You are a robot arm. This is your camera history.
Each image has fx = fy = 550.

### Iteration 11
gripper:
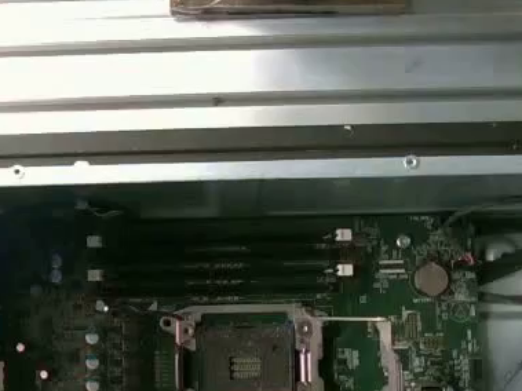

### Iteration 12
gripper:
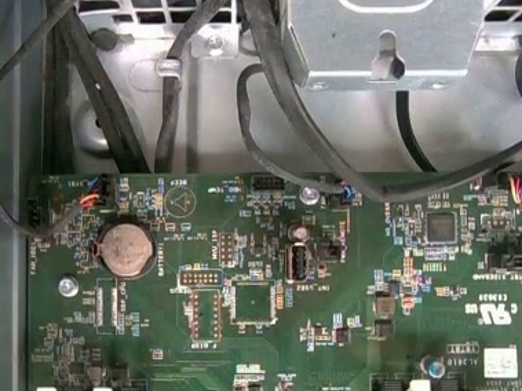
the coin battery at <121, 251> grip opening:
0.022 metres
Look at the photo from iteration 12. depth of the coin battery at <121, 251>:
0.209 metres
